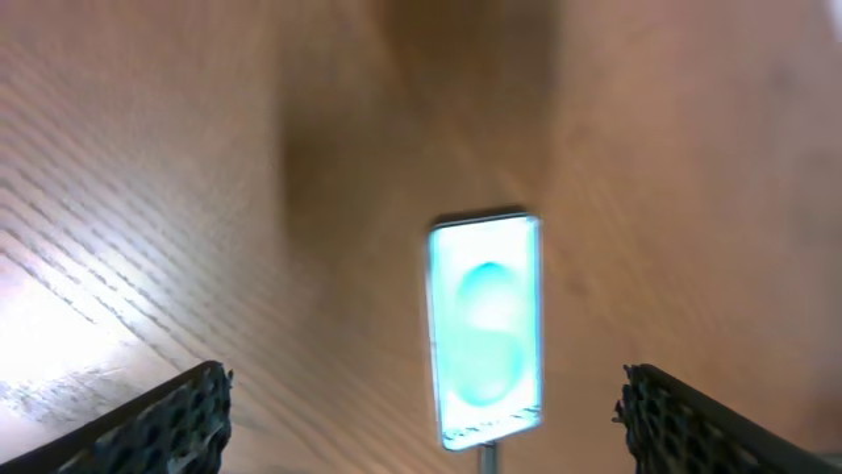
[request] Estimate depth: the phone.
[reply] 26.3 centimetres
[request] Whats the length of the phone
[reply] 15.2 centimetres
